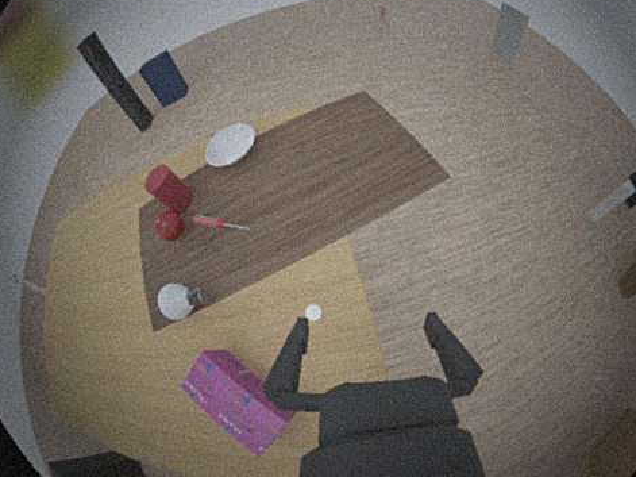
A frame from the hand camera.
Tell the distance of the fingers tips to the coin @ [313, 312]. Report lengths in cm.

about 17.8 cm

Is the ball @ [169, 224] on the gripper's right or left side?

left

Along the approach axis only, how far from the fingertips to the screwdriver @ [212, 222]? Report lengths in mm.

about 232 mm

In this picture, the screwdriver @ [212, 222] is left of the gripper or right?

left

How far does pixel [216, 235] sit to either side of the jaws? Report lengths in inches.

8.9 in left

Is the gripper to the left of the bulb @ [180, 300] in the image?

no

